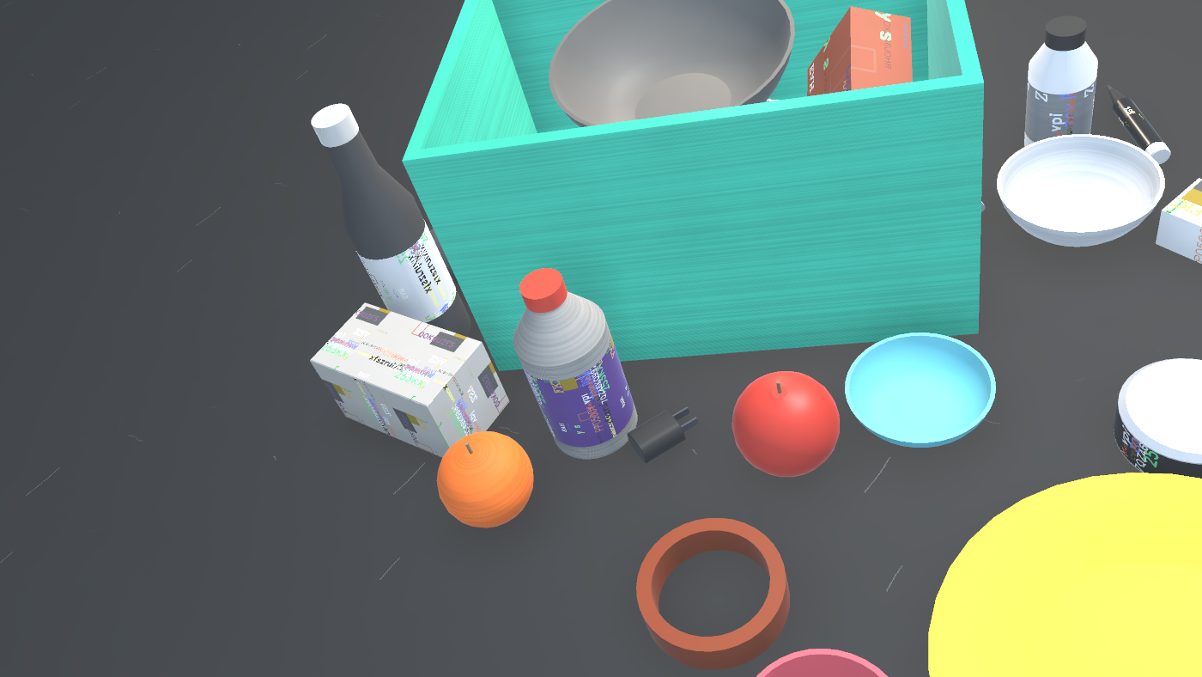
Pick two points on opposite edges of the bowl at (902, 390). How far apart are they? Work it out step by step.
Physical size ≈ 10.0 cm
Edge pixels: (845, 390), (995, 390)
Size in pixels = 995 − 845 = 150 px
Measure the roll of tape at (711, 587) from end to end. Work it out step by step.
Physical size ≈ 9.8 cm
Edge pixels: (690, 522), (737, 665)
Size in pixels = √((737 − 690)² + (665 − 522)²) = 151 px
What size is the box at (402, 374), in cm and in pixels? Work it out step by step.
Physical size ≈ 14.9 cm
Edge pixels: (327, 342), (498, 415)
Size in pixels = √((498 − 327)² + (415 − 342)²) = 186 px
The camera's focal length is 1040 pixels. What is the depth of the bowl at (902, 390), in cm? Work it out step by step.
Depth = focal length × physical size ÷ size in pixels = 1040 × 10.0 ÷ 150 = 69.3 cm
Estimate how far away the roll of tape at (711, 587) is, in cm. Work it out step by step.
Depth = focal length × physical size ÷ size in pixels = 1040 × 9.8 ÷ 151 = 67.5 cm
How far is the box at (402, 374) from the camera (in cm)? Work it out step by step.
Depth = focal length × physical size ÷ size in pixels = 1040 × 14.9 ÷ 186 = 83.3 cm
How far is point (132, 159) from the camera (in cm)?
128.0
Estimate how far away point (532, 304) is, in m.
0.70
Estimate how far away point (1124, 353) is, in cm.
73.6
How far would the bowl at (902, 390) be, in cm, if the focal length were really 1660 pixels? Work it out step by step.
Depth = focal length × physical size ÷ size in pixels = 1660 × 10.0 ÷ 150 = 110.7 cm
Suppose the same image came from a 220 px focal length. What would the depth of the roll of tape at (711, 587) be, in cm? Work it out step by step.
Depth = focal length × physical size ÷ size in pixels = 220 × 9.8 ÷ 151 = 14.3 cm
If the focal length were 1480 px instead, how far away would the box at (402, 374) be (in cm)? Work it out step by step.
Depth = focal length × physical size ÷ size in pixels = 1480 × 14.9 ÷ 186 = 118.6 cm
